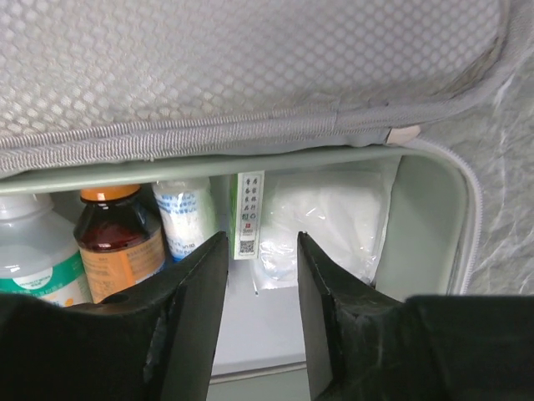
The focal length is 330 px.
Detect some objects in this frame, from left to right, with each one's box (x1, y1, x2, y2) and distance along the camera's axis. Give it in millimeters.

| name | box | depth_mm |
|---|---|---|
| white plastic bottle | [0, 195, 92, 307] | 163 |
| gray zippered case | [0, 0, 534, 174] | 94 |
| brown glass bottle | [74, 185, 165, 302] | 165 |
| green and white box | [230, 171, 264, 260] | 158 |
| clear plastic bag | [254, 158, 400, 290] | 198 |

